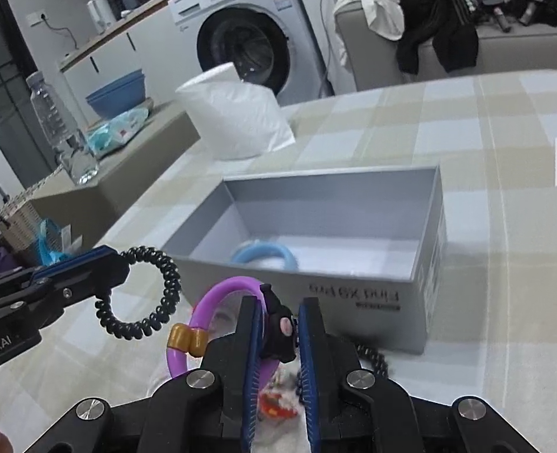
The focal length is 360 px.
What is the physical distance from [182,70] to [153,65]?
205 mm

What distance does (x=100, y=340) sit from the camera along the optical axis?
29.2 centimetres

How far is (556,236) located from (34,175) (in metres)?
2.509

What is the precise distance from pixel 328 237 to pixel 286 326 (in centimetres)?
18.4

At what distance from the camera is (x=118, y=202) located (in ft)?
1.824

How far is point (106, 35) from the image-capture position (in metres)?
1.704

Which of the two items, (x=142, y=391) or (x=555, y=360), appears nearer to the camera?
(x=555, y=360)

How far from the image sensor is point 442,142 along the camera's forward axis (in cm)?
35.0

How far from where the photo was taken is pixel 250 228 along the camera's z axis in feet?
1.090

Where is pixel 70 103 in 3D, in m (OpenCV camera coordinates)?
(-1.446, -0.840, 2.114)

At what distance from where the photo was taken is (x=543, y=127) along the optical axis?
0.985 feet

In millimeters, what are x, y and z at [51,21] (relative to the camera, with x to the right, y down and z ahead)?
(-1595, -1410, 1862)

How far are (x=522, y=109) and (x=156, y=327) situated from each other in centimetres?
43.4

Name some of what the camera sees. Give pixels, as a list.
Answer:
- light-blue ring [265, 251]

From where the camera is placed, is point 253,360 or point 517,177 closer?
point 253,360

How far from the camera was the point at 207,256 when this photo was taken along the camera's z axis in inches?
11.52

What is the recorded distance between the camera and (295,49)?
138.0 cm

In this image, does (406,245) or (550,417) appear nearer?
(550,417)
